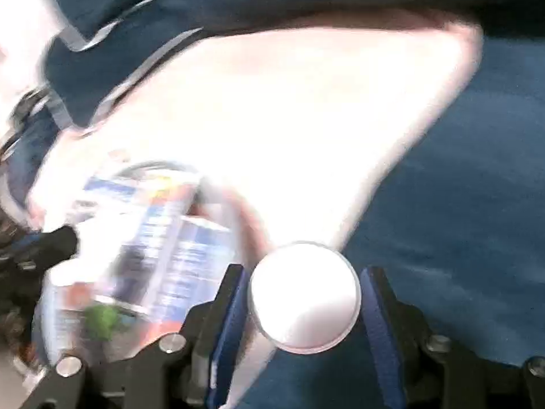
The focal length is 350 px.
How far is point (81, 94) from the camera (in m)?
0.512
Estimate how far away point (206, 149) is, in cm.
39.8
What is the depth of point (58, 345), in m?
0.238
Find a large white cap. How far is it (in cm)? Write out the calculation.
Position in the image: (306, 294)
Endpoints: (305, 242), (305, 354)
Apparent size = 354 - 242 = 112 px
True size ≈ 3.9 cm
Distance = focal length * true size / apparent size = 350 * 3.9 / 112 = 12.2 cm
